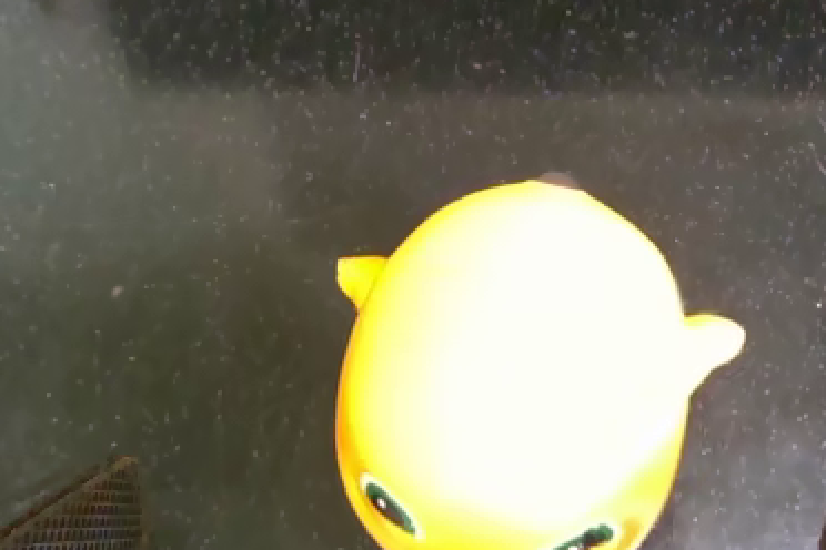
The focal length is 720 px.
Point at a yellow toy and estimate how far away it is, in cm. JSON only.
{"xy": [516, 420], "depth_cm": 9.9}
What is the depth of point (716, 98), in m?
0.253
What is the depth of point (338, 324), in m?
0.247
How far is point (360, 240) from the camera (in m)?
0.255
